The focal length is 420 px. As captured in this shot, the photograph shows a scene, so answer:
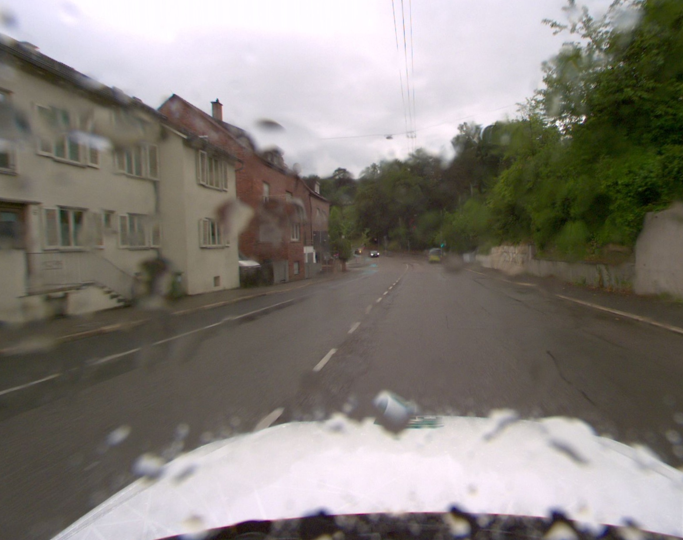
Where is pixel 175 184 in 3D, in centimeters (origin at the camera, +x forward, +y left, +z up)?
(1798, 647, 341)

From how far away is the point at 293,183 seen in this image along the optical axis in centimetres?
3700

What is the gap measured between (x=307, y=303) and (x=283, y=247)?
14464mm

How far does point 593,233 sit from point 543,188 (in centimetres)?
782

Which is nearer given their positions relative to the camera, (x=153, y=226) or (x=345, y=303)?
(x=345, y=303)

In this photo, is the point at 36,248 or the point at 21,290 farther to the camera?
the point at 36,248

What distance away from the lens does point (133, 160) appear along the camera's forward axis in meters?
17.1

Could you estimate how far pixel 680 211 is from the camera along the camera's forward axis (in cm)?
1036

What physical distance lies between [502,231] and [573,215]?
73.7ft

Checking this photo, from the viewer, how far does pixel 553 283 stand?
19007 millimetres

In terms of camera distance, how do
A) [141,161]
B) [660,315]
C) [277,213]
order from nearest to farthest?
1. [660,315]
2. [141,161]
3. [277,213]

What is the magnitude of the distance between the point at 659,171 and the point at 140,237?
18.7 m

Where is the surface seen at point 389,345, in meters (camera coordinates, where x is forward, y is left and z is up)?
(7.22, -0.87, -1.28)

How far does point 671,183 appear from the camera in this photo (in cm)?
1053

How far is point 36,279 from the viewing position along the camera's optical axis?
1284cm

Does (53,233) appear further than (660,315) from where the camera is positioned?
Yes

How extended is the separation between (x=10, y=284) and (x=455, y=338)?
10120 millimetres

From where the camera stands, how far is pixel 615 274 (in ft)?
46.6

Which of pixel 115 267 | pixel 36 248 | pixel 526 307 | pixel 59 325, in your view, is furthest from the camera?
pixel 115 267

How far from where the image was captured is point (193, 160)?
1840cm

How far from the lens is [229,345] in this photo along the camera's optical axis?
791cm

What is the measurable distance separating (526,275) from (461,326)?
20.1 metres

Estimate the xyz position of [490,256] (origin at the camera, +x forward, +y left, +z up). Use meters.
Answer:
(40.91, -15.31, 1.32)
